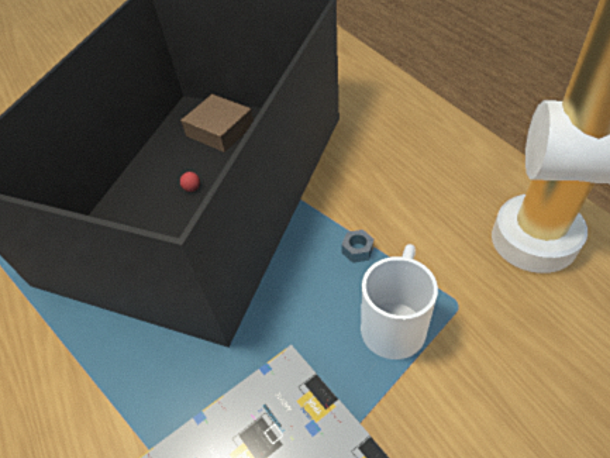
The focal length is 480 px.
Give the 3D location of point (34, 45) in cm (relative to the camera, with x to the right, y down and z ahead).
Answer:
(-51.1, -34.4, 92.5)

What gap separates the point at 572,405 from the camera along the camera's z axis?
1.383 feet

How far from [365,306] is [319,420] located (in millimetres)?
108

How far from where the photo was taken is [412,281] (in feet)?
1.500

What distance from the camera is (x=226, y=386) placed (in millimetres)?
455

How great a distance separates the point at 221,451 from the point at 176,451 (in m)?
0.040

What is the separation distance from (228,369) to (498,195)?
14.91 inches

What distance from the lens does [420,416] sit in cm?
42.5

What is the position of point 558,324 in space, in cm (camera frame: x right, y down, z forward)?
(25.1, 9.6, 47.3)

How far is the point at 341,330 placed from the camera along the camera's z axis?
1.593ft

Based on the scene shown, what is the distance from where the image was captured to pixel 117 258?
410mm

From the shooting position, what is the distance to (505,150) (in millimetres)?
639

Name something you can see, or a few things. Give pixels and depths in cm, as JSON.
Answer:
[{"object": "box", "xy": [217, 123], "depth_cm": 67.1}, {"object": "nut", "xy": [357, 252], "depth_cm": 52.7}, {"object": "mug", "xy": [397, 296], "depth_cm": 48.7}]

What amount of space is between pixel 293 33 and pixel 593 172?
388mm

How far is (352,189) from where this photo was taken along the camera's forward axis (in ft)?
2.018
